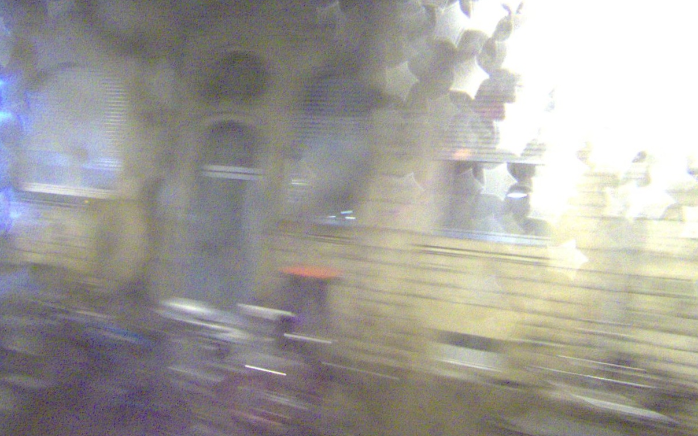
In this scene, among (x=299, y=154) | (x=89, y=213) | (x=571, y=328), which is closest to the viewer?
(x=571, y=328)

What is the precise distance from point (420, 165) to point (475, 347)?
227cm

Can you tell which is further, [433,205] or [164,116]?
[164,116]

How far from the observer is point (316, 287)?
6.90m

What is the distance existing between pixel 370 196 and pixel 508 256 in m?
1.90

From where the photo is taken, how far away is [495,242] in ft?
23.1

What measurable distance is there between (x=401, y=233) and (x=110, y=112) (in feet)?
16.8

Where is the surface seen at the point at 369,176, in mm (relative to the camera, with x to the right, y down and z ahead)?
(267, -511, 7544)

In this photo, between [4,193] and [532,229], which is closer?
[4,193]

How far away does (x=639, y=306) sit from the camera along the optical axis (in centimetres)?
589

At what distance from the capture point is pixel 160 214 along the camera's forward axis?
8.38 metres

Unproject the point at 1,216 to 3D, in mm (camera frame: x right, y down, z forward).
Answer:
(-3229, -11, 5241)

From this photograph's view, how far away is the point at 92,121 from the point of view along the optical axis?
9.16 metres

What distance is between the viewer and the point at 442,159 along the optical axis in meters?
7.35

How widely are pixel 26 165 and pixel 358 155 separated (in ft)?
18.9

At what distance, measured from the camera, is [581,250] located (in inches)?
253

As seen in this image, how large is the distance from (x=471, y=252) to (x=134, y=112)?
17.6ft

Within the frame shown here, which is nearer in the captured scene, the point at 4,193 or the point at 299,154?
the point at 4,193

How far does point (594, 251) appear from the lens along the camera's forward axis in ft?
20.8

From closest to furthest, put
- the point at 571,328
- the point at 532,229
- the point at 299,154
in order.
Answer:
the point at 571,328
the point at 532,229
the point at 299,154

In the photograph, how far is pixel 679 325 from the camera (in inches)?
223

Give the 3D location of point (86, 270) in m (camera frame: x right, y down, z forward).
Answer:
(-4.06, 0.78, 8.69)

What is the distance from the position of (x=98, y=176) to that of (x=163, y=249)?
6.02 ft
